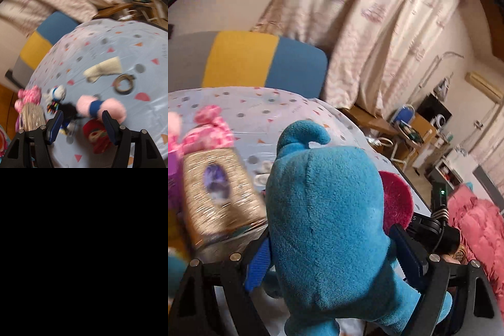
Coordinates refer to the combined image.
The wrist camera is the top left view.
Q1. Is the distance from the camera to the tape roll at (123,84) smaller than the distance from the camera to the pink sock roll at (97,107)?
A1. no

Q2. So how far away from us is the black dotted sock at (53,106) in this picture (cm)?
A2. 25.7 cm

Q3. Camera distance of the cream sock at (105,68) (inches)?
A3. 7.8 in

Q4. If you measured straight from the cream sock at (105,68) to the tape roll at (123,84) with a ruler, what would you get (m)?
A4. 0.061 m

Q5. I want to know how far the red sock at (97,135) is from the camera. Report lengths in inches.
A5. 4.8 in

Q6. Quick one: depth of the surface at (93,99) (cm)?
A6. 18.0 cm

